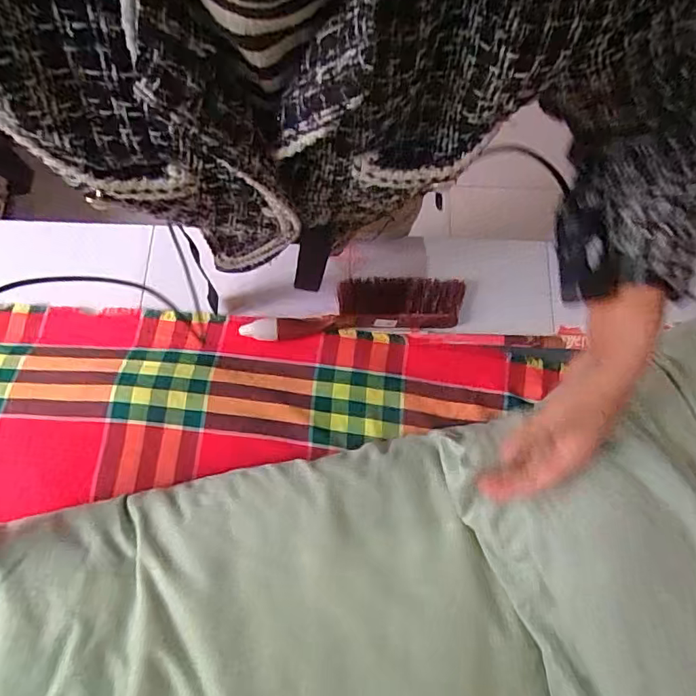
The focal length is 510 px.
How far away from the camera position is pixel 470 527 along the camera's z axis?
1.604 ft

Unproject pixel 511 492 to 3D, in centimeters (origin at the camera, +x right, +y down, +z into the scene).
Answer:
(14.0, 12.4, 43.8)

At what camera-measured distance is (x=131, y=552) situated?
51.2cm

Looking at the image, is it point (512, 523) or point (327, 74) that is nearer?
point (327, 74)

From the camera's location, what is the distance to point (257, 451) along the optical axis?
0.639m

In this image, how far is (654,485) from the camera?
1.499ft

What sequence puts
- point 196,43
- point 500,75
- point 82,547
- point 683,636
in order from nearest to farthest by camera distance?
point 196,43
point 500,75
point 683,636
point 82,547

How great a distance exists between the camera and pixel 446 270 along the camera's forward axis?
0.776m

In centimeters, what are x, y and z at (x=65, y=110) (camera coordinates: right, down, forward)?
(-12.3, -10.3, 22.2)

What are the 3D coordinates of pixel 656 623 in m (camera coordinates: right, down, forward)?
(0.254, 0.227, 0.421)

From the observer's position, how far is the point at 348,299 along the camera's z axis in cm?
71.9

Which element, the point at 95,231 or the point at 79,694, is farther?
the point at 95,231

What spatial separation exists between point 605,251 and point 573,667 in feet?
1.176

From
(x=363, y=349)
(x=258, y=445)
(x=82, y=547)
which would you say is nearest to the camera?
(x=82, y=547)

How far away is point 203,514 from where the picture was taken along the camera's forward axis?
0.525 metres

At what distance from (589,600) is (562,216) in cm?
31.6

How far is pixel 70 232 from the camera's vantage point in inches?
28.75

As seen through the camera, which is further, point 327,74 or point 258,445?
point 258,445

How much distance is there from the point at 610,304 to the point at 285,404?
1.326 feet

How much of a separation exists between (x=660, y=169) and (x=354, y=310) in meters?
0.419

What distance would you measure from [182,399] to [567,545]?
0.469 meters

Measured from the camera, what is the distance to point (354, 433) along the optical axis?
0.647m

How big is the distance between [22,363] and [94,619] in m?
0.363
